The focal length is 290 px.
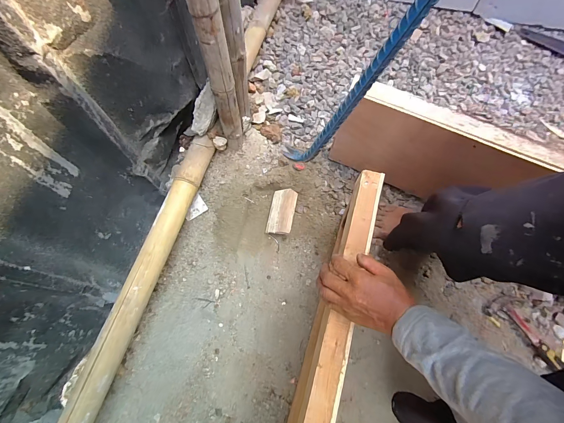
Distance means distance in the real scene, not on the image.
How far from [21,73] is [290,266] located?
61.6 centimetres

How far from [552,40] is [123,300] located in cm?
160.6

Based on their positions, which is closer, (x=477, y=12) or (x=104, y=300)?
(x=104, y=300)

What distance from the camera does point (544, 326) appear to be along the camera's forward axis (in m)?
0.738

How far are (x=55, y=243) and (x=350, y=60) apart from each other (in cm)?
98.9

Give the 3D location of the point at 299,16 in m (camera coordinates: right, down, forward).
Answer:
(0.065, -0.741, 1.084)

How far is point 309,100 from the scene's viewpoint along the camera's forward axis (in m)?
0.906

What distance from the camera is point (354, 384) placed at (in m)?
0.676

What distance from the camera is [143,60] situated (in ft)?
1.709

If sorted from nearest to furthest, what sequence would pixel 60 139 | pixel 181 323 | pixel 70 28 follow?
pixel 70 28, pixel 60 139, pixel 181 323

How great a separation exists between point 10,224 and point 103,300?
0.255m

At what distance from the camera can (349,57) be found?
1.002m

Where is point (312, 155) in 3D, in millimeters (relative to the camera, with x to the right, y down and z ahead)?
(56, -102, 524)

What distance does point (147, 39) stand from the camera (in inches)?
20.12

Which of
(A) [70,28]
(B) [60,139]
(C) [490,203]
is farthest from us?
(B) [60,139]

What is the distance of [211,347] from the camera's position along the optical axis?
694mm

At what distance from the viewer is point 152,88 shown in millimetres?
566

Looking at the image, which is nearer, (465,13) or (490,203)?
(490,203)

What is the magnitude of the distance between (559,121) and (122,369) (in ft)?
4.729

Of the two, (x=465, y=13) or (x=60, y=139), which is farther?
(x=465, y=13)

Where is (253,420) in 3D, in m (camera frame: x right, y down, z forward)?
(-0.063, 0.468, 0.641)

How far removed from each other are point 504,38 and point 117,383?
164.0 cm

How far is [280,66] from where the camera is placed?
97.3 centimetres
